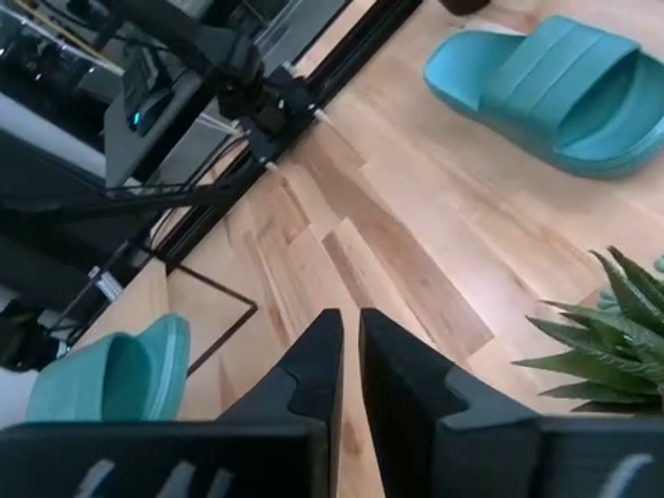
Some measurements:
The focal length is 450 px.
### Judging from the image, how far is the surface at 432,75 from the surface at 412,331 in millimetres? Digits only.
274

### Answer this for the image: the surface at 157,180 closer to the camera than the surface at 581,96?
no

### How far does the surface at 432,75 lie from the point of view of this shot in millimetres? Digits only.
483

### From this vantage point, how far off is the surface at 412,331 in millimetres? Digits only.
401

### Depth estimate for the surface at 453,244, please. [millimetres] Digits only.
416

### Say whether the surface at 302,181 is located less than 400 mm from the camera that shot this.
no

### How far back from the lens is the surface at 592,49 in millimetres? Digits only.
350

